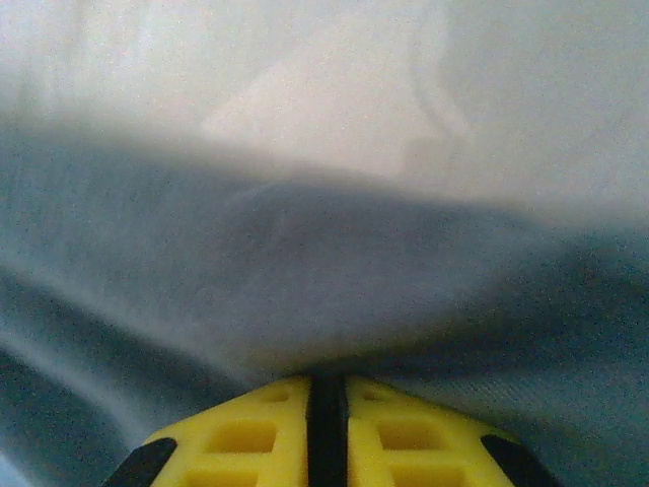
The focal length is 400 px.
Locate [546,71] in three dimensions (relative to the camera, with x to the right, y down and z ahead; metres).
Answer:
(0.031, -0.024, 0.054)

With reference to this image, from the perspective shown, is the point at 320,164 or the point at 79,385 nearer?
the point at 320,164

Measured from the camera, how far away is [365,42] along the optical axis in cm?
6.3

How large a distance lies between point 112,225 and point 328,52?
3.05 inches

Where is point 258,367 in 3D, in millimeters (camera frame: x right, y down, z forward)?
(-15, 29, 95)

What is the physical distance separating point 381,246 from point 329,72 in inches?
1.28

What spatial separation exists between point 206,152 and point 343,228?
0.111 feet

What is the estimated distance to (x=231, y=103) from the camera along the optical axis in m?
0.077

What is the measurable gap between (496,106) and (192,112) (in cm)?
5.8

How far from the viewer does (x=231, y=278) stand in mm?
94

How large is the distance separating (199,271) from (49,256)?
0.058 m

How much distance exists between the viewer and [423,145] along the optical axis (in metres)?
0.066

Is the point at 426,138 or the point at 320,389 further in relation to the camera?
the point at 320,389

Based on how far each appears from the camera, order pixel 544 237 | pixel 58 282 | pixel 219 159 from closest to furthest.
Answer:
1. pixel 544 237
2. pixel 219 159
3. pixel 58 282

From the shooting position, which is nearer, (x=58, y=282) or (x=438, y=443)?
(x=438, y=443)

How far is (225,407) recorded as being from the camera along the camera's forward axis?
7.4 centimetres

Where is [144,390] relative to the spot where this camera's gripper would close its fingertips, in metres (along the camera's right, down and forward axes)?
(-0.054, 0.009, 0.026)

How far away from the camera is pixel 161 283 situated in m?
0.105

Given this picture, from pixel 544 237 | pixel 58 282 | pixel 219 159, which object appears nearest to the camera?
pixel 544 237

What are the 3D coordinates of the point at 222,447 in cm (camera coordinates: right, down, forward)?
(-1.7, 3.6, 7.1)

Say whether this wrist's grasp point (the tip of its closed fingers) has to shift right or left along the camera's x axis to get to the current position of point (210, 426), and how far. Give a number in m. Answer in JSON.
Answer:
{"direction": "left", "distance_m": 0.020}

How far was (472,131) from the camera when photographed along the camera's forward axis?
62mm

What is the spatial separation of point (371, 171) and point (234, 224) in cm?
3.5

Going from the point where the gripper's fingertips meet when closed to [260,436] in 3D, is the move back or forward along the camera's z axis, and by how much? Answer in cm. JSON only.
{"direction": "back", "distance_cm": 2.3}

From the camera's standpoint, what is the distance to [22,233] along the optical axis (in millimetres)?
122

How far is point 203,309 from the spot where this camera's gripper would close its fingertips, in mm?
36

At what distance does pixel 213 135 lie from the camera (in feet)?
0.270
